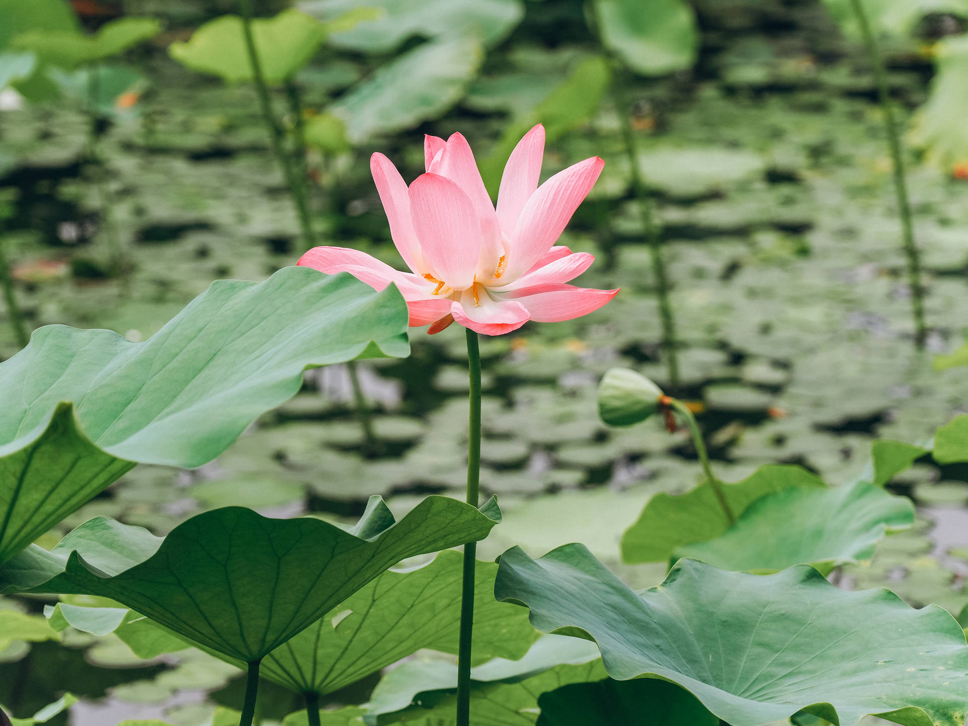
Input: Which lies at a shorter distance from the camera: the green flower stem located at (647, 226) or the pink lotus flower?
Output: the pink lotus flower
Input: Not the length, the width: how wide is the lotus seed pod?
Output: 0.2 feet
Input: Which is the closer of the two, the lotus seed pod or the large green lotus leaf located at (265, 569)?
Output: the large green lotus leaf
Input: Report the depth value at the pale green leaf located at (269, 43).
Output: 6.8 feet
